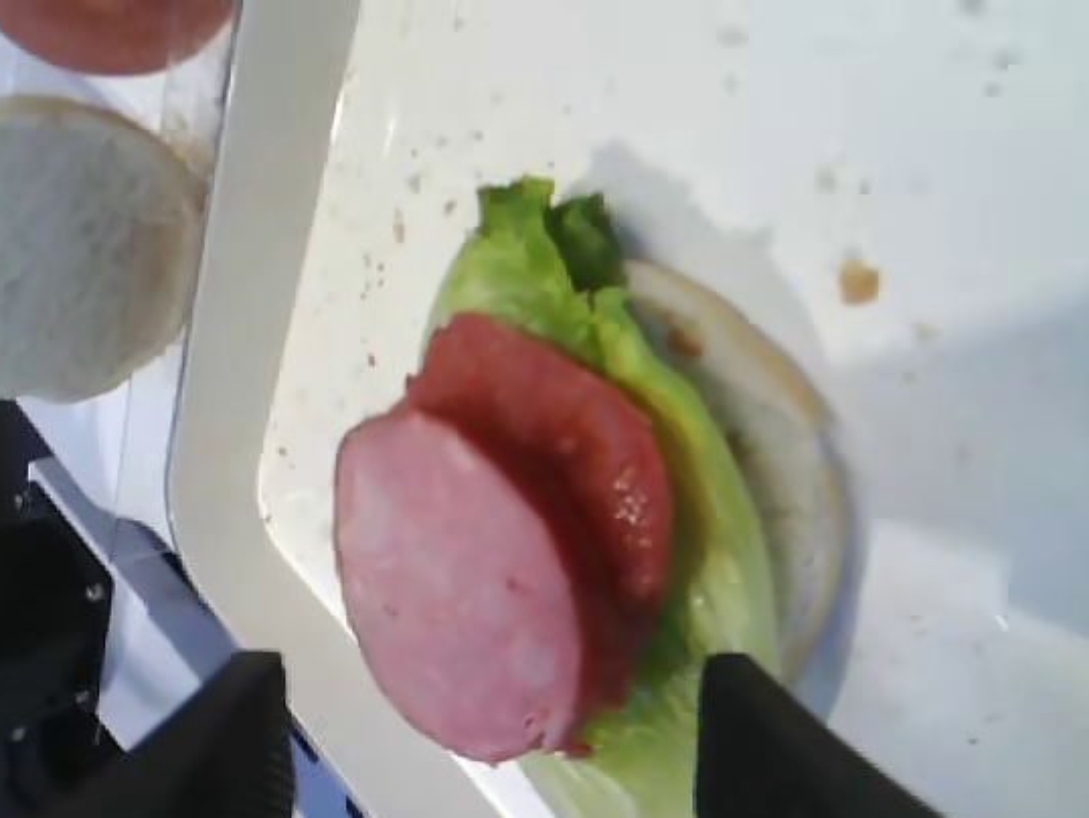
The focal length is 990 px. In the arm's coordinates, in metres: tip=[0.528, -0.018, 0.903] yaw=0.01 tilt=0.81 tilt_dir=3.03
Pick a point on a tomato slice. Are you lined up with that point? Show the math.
Tomato slice: pixel (77, 35)
Spot straight below the gripper: (745, 596)
Error right in the image ≈ -0.170 m
Error up in the image ≈ 0.092 m
Image right, in the arm's axes = (cos(yaw), sin(yaw)) = (cos(0.01), sin(0.01)) = (1.000, 0.010)
Image up, in the arm's axes = (-sin(yaw), cos(yaw)) = (-0.010, 1.000)
Move = error right × image right + error up × image up = -0.170 × (1.000, 0.010) + 0.092 × (-0.010, 1.000) = (-0.171, 0.090) m
Goal = tip + move = (0.528, -0.018) + (-0.171, 0.090) = (0.357, 0.072) m
Length of the move = √((-0.171)² + 0.090²) = 0.193 m
Lined up (within 0.02 m)? 0.193 ≥ 0.02, so no
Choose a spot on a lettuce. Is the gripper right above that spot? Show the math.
Lettuce: pixel (541, 264)
Spot straight below the gripper: (745, 596)
Error right in the image ≈ -0.038 m
Error up in the image ≈ 0.049 m
Image right, in the arm's axes = (cos(yaw), sin(yaw)) = (cos(0.01), sin(0.01)) = (1.000, 0.010)
Image up, in the arm's axes = (-sin(yaw), cos(yaw)) = (-0.010, 1.000)
Move = error right × image right + error up × image up = -0.038 × (1.000, 0.010) + 0.049 × (-0.010, 1.000) = (-0.038, 0.049) m
Goal = tip + move = (0.528, -0.018) + (-0.038, 0.049) = (0.490, 0.031) m
Length of the move = √((-0.038)² + 0.049²) = 0.062 m
Lined up (within 0.02 m)? 0.062 ≥ 0.02, so no
